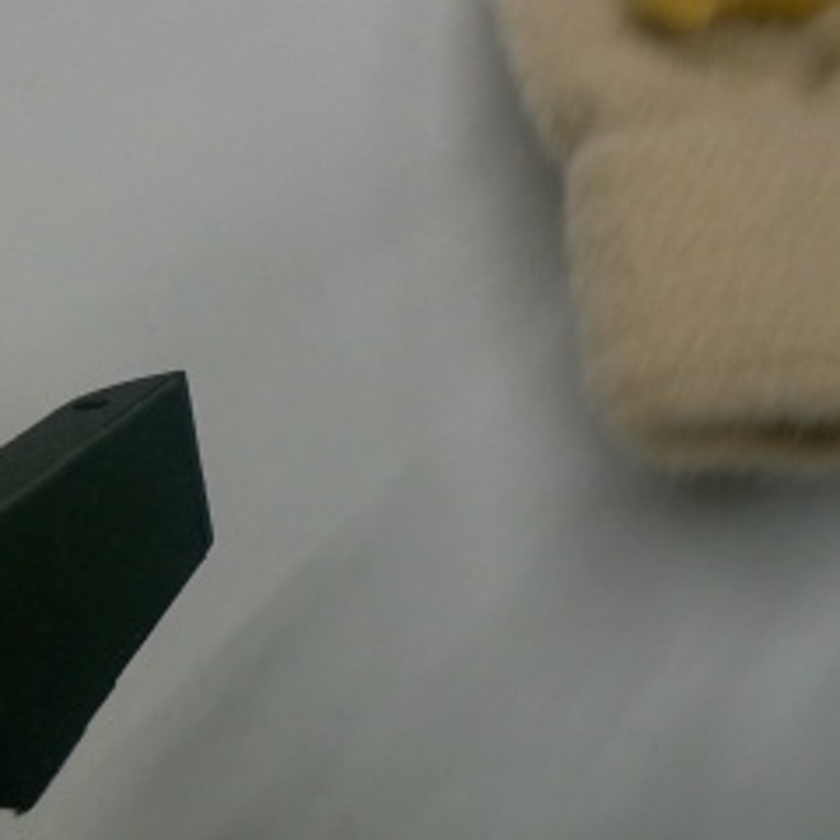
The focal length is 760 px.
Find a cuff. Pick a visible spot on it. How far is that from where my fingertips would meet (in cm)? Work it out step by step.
Where the fingertips would meet: pixel (600, 434), depth ≈ 11.2 cm
Cuff: pixel (792, 299), depth ≈ 11.0 cm
Forward = object depth - fingertip depth = 11.0 - 11.2 = -0.2 cm
Right of the fingertips ≈ 2.8 cm
Down from the fingertips ≈ -2.0 cm
Distance = √(forward² + right² + down²) = √((-0.2)² + 2.8² + (-2.0)²) = 3.4 cm
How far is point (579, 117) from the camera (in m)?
0.128
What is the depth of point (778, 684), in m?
0.126
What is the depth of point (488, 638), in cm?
12.6
